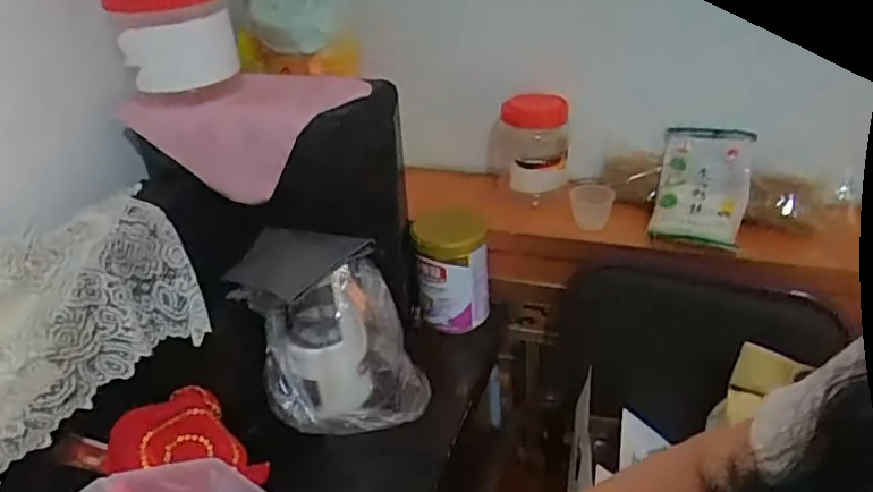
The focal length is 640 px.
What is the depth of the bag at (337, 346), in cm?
93.7
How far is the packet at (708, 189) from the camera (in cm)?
115.1
